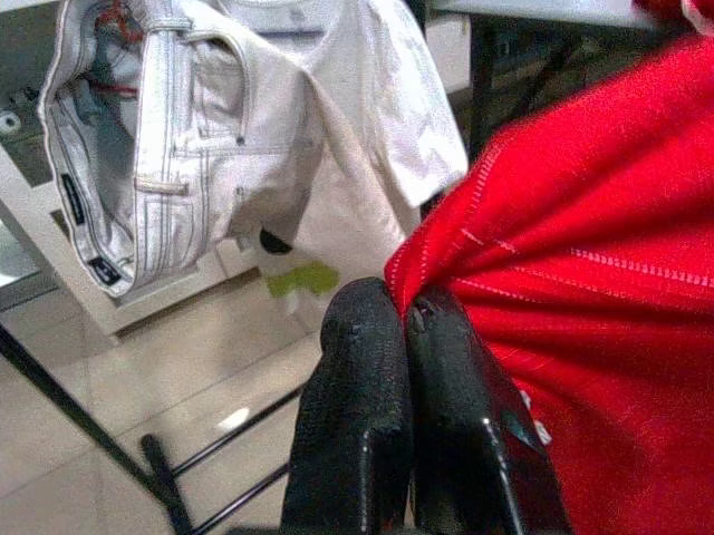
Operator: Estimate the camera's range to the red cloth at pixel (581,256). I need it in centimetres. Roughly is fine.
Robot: about 9 centimetres
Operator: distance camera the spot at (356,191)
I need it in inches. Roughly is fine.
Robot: about 22 inches
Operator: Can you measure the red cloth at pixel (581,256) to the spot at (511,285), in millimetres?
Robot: about 15 millimetres
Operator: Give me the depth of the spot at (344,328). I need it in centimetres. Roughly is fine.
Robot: about 7 centimetres
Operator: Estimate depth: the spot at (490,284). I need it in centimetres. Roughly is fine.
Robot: about 9 centimetres
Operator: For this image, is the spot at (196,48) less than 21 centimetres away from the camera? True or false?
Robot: false
